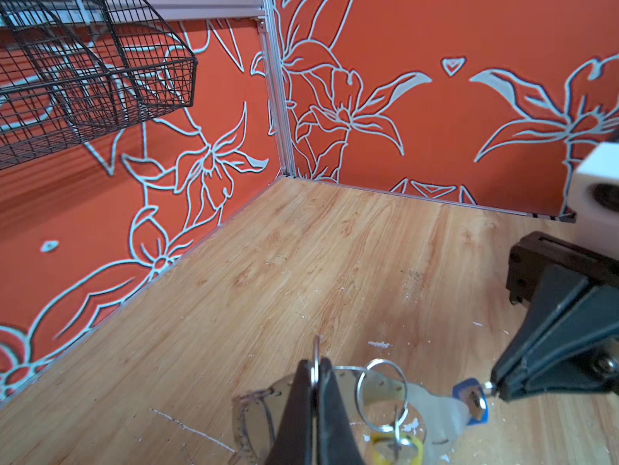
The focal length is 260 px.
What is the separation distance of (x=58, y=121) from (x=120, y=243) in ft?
0.649

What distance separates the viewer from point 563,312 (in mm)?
147

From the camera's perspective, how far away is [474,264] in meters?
0.442

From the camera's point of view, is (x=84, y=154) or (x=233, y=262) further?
(x=233, y=262)

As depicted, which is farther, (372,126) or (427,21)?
(372,126)

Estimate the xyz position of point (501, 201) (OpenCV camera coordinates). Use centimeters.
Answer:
(45.9, -7.0, 61.2)

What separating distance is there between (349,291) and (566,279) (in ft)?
0.974

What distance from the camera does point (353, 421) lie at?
145mm

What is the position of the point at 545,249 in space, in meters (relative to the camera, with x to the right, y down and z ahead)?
(0.159, 0.011, 0.173)

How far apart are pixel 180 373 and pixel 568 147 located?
77.7 centimetres

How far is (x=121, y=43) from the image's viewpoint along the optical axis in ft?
1.261

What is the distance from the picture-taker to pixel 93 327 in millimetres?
458

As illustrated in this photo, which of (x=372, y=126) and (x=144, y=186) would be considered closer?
(x=144, y=186)

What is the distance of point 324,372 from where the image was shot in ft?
0.278

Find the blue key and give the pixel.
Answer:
(473, 398)

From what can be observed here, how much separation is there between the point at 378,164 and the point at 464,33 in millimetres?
309

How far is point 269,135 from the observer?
76.2 cm

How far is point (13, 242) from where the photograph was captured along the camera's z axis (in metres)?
0.356
